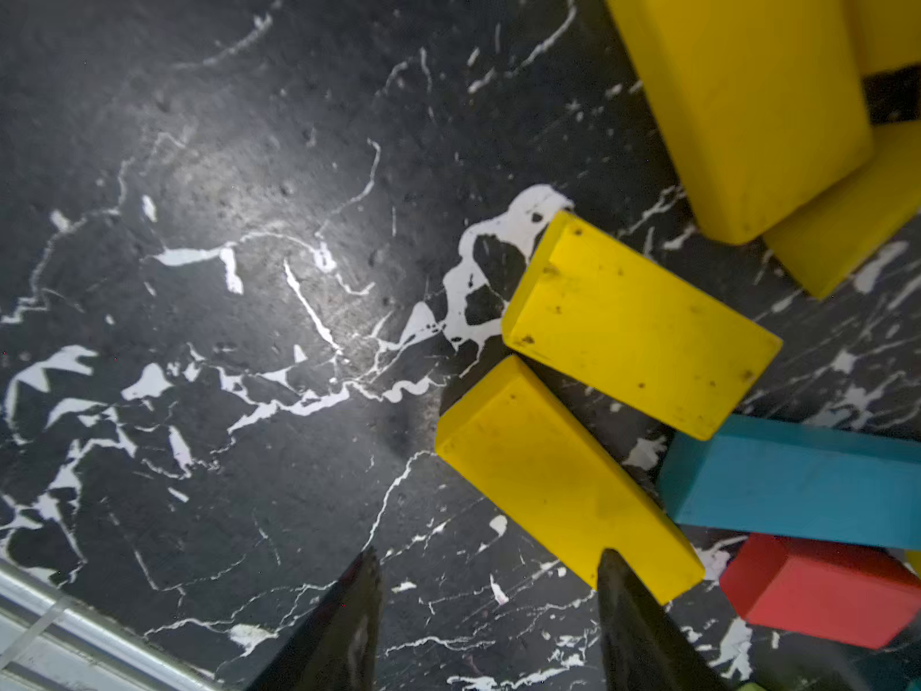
Relative to the gripper, how far over to the left or right is the teal bar at (x=822, y=478)? Right by 0.092 meters
Relative to the gripper, how far over to the left or right is the yellow bar at (x=552, y=473)? Right by 0.015 meters
